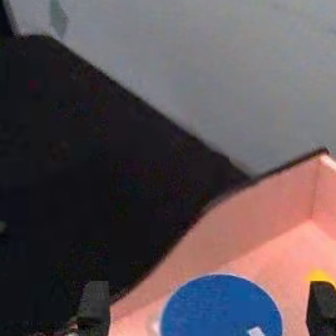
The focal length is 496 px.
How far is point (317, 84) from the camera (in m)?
0.377
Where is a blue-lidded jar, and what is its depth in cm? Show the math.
Position in the image: (221, 329)
Edge pixels: (160, 329), (282, 329)
Apparent span = 282 - 160 = 122 px
Physical span: about 5.1 cm
Distance = focal length * physical span / apparent span = 496 * 5.1 / 122 = 20.7 cm
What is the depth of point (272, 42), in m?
0.397
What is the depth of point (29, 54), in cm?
73.9
